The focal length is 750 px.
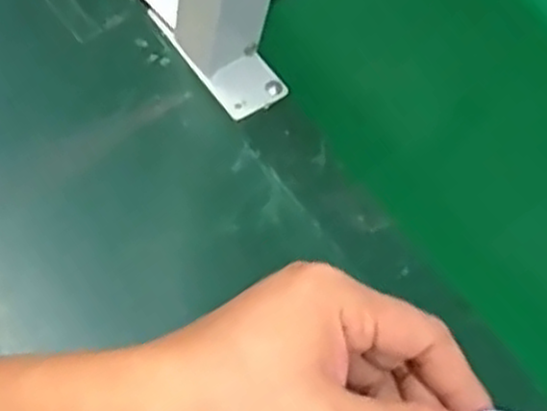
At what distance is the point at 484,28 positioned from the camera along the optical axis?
23.89 inches

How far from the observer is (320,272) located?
11.80 inches

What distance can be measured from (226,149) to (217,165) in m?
0.012

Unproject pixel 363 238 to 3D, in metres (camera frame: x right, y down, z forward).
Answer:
(0.046, 0.019, 0.441)

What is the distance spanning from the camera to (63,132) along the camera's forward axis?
1.447 ft

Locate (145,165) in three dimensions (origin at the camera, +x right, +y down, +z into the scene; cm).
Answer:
(-7.6, -2.4, 44.0)

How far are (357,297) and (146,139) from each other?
19.7 centimetres

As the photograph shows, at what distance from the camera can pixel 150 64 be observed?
0.471 metres

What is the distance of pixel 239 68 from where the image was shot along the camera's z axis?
1.561 ft

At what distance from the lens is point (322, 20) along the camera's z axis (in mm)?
548

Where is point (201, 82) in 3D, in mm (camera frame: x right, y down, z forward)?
(-46, -74, 469)

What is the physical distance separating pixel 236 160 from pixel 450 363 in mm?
188

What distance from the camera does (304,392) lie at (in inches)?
10.78

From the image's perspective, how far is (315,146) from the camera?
0.464m

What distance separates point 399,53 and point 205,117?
0.188 m

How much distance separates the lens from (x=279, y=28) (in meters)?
0.534
